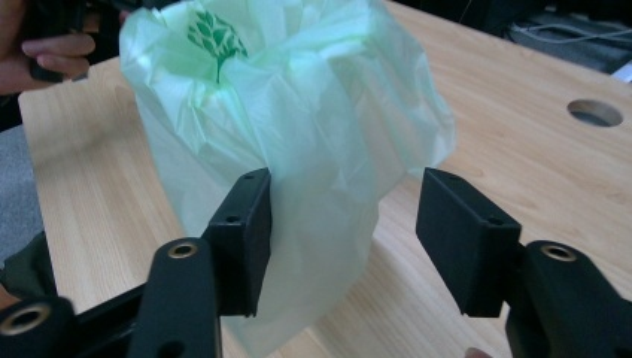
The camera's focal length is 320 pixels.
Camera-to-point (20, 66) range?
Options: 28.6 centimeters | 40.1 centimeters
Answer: 28.6 centimeters
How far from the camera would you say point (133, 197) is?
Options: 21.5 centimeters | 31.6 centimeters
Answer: 31.6 centimeters
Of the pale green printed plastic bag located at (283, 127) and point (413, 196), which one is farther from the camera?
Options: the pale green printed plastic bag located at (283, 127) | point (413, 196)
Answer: point (413, 196)
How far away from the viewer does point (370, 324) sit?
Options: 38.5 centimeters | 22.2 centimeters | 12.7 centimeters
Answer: 22.2 centimeters
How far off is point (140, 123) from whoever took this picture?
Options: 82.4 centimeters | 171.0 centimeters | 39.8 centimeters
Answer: 39.8 centimeters
